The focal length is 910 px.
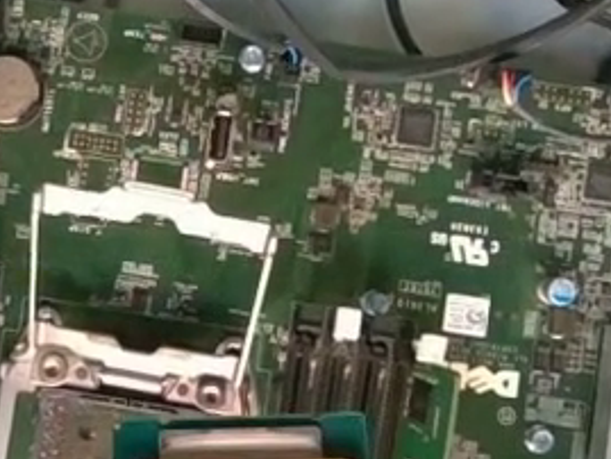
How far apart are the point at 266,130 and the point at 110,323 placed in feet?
0.24

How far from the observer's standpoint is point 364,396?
0.27 meters

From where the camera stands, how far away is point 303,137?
0.27 meters

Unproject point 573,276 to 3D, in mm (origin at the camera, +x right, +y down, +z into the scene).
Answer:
(78, 14, 279)

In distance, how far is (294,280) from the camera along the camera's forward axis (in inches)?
10.64

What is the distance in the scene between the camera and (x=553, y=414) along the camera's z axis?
0.28 meters

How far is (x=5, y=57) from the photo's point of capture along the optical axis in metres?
0.26

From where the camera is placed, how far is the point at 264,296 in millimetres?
269

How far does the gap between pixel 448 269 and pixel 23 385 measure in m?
0.13

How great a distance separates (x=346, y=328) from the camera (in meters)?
0.25

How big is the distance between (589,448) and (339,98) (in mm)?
126

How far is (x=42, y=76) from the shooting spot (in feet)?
0.85

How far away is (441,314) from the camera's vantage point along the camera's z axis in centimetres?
27.5

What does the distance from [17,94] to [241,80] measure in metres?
0.07

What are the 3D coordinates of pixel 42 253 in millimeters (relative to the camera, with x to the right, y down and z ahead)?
(-78, 7, 261)

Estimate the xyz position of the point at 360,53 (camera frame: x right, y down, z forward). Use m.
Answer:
(0.016, -0.053, 0.273)

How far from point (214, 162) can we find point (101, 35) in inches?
2.04

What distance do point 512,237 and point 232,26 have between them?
0.10 metres
